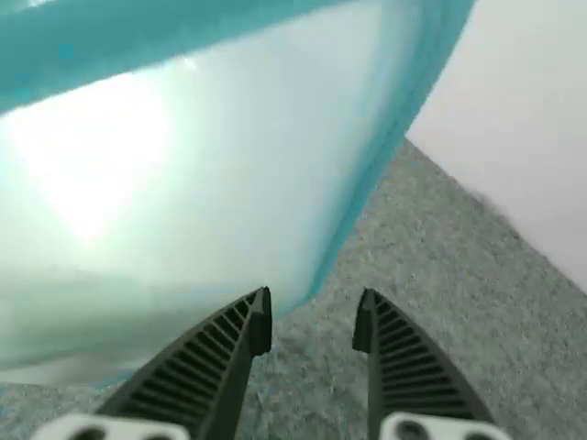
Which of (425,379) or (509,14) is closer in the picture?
(425,379)

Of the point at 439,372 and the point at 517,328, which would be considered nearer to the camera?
the point at 439,372

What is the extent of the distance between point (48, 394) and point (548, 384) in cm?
36.9

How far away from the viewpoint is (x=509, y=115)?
40.4cm

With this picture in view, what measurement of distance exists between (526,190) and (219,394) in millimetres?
417

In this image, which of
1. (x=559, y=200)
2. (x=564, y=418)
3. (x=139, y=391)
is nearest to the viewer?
(x=139, y=391)

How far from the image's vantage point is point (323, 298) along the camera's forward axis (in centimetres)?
33.5

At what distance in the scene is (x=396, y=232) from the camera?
39.3 centimetres

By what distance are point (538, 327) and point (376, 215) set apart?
17.3cm

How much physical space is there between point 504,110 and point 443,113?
6.4 centimetres

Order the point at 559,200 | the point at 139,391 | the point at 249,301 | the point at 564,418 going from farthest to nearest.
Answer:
1. the point at 559,200
2. the point at 564,418
3. the point at 249,301
4. the point at 139,391

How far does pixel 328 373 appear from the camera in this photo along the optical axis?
0.302 meters

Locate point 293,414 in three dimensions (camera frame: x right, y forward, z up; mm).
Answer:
(-6, 282, -132)

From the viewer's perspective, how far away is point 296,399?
288mm

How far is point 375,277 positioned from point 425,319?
53mm

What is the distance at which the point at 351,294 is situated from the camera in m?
0.343

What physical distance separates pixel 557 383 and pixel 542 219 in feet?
0.520

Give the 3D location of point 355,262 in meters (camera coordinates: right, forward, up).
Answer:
(0.047, 0.362, -0.037)

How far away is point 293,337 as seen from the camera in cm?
31.2

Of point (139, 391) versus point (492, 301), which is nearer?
point (139, 391)

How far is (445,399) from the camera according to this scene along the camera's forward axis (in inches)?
3.30

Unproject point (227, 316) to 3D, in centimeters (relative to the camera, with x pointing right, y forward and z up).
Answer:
(-2.1, 11.6, -2.7)

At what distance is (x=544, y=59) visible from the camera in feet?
1.192
